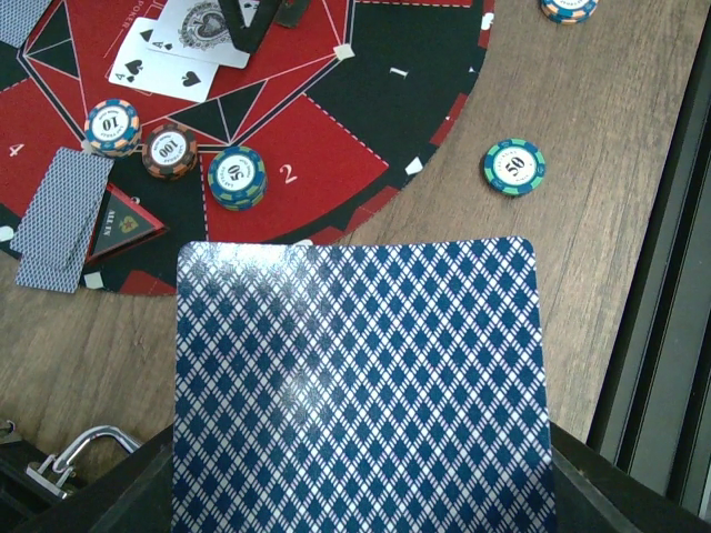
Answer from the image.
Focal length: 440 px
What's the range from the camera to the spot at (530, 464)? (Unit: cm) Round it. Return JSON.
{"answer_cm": 7}
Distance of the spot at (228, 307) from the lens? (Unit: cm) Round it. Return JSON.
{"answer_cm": 7}
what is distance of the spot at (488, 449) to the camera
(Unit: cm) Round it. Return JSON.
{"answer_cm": 7}
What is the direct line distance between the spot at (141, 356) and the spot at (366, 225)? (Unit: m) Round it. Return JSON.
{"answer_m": 0.18}
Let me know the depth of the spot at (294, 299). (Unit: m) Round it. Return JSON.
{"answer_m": 0.07}
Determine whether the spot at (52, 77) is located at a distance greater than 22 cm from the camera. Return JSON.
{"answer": true}
